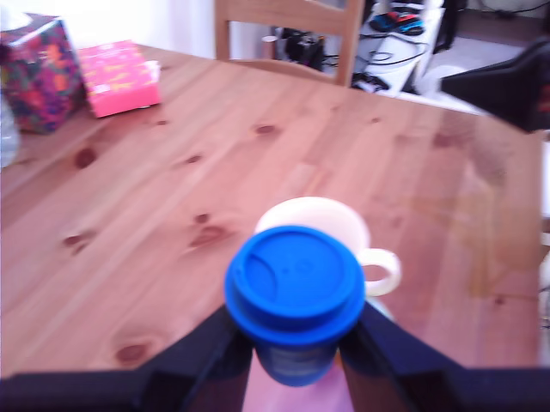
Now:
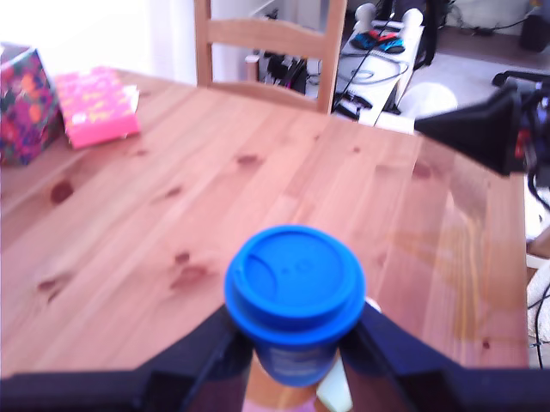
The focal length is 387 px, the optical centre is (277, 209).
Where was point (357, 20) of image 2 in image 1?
[375, 2]
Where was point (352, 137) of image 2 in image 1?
[371, 108]
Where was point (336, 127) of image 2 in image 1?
[355, 99]
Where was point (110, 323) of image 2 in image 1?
[134, 275]
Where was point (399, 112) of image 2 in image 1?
[417, 94]
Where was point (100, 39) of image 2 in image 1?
[121, 14]
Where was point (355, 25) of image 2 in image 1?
[373, 6]
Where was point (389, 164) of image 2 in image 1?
[408, 134]
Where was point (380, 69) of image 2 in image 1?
[398, 51]
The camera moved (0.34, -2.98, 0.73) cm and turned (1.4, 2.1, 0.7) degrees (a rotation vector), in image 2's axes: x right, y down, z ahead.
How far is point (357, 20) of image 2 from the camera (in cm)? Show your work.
In image 1: (375, 2)
Lens distortion: small
Without the rotation = (375, 2) rotated by (-1.4, -2.1, -0.7) degrees = (356, 15)
Disparity in y = 15 - 20 = -5 px, too small to triangulate
Depth ≈ 182.9 cm
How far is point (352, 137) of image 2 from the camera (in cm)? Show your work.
In image 1: (371, 108)
Lens distortion: small
Without the rotation = (371, 108) rotated by (-1.4, -2.1, -0.7) degrees = (354, 118)
Disparity in y = 118 - 137 = -19 px
Pixels from centre = 118 - 209 = -91 px
Depth = (focal length × move down - pixels from centre × move ahead) / disparity = (387 × (-2.98) - (-91) × 0.73) / (-19) = (-1153.26 - (-66.43)) / (-19) = -1086.83 / (-19) = 57.2 cm
